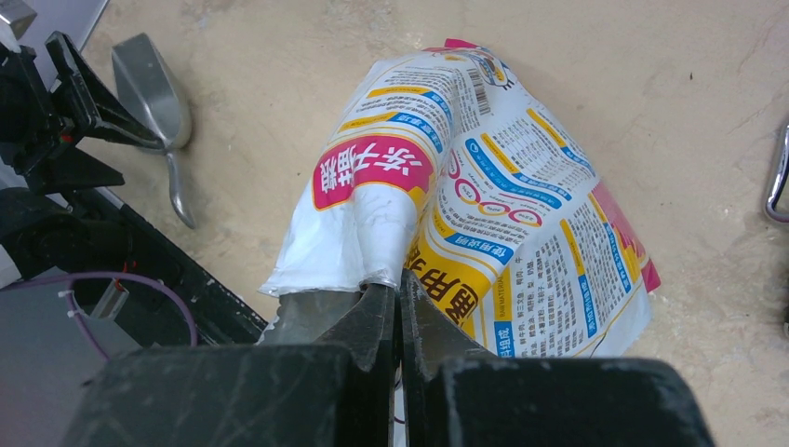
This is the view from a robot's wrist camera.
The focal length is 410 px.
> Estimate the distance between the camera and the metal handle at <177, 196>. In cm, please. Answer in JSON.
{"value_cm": 50.2}
